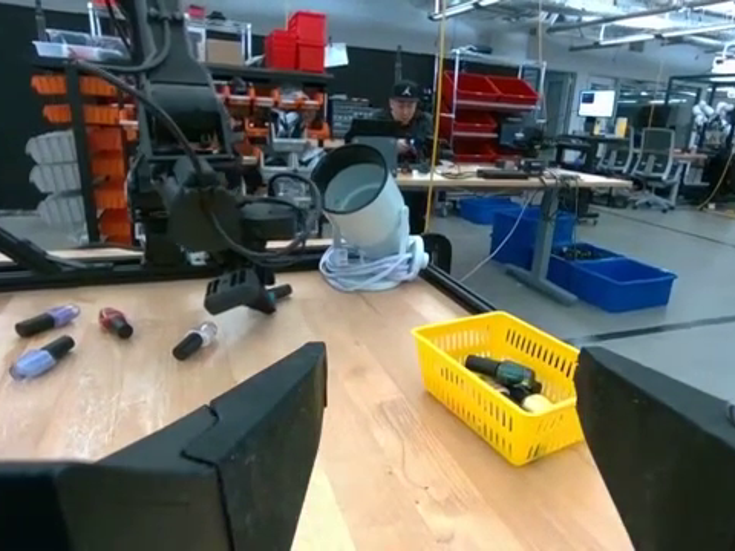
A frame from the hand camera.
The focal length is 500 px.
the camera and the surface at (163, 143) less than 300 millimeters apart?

No.

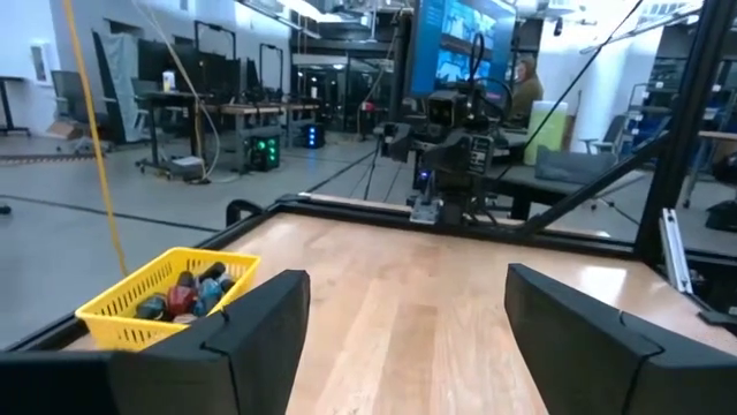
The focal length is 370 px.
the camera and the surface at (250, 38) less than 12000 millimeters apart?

Yes.

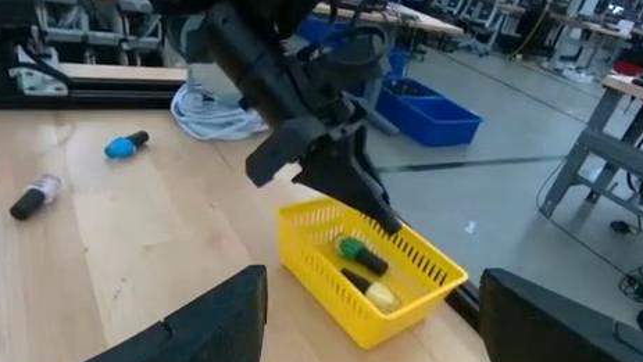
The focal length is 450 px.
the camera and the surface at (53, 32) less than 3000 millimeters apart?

Yes.

